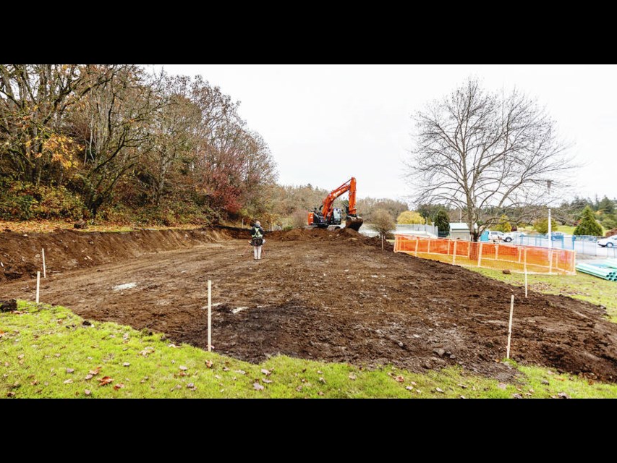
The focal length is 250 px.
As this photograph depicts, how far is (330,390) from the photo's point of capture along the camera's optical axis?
8.62 feet

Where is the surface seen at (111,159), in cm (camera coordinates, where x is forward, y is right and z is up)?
(1243, -939, 344)

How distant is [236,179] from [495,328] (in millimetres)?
20044

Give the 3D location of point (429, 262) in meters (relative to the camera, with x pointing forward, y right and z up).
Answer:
(10.32, 5.03, -1.31)

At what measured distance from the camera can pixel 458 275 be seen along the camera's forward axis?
8.14 meters

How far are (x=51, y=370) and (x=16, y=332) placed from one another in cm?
163

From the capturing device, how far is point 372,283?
22.6 ft

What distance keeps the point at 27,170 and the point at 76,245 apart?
3994 millimetres

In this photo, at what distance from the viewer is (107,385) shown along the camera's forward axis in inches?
102

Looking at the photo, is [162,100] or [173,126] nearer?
[162,100]

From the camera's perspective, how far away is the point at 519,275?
8.96 metres

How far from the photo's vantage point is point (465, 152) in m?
10.9

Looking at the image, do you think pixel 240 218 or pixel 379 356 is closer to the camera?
pixel 379 356

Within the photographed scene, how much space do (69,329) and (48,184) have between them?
34.4 feet

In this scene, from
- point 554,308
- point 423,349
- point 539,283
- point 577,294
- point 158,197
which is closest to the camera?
point 423,349

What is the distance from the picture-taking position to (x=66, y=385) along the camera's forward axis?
260 centimetres

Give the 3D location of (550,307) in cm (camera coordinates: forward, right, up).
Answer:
(525, 520, -164)

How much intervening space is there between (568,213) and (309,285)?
32.0 feet

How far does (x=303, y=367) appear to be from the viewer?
3048 millimetres

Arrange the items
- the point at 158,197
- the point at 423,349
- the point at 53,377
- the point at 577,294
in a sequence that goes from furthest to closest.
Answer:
the point at 158,197 > the point at 577,294 > the point at 423,349 > the point at 53,377

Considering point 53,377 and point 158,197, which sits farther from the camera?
point 158,197

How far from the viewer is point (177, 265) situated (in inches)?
366

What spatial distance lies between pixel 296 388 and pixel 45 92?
14849mm
